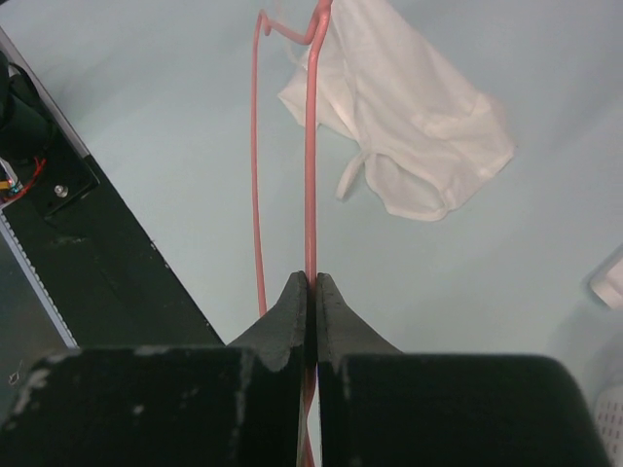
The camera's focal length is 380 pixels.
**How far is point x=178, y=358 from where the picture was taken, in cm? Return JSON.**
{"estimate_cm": 3.4}

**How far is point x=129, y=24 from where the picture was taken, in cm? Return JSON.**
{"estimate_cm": 49.6}

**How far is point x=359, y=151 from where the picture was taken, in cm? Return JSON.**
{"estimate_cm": 42.6}

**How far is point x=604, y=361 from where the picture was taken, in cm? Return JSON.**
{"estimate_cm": 35.5}

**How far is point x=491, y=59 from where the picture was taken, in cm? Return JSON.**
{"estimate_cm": 44.8}

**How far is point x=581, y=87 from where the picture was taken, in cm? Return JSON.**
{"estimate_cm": 43.2}

